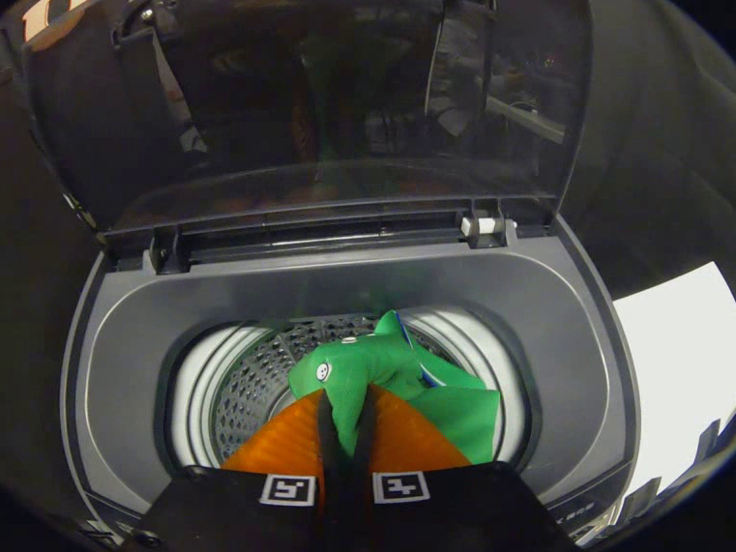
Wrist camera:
In this picture, how far from the camera is the washing machine lid at 309,89? Answer in millimeters.
Approximately 142 millimeters.
Tell me the distance from the camera to the point at 173,421. Answer in millimeters.
Approximately 194 millimeters.
At what distance from the camera does the point at 148,75 appear? Answer in millimeters.
Approximately 109 millimeters.
What depth would a depth sensor at the camera report for the point at 329,495? Answer in millimeters.
Approximately 66 millimeters.
Estimate the distance that separates the point at 334,299 and the washing machine lid at 309,89. Answer in millimeters.
Approximately 162 millimeters.
Is the camera more than 100 millimeters away from the point at 220,233? True or false?
True.
How far does the point at 220,233 sit from the point at 173,421? Answer in millimeters.
Approximately 178 millimeters.
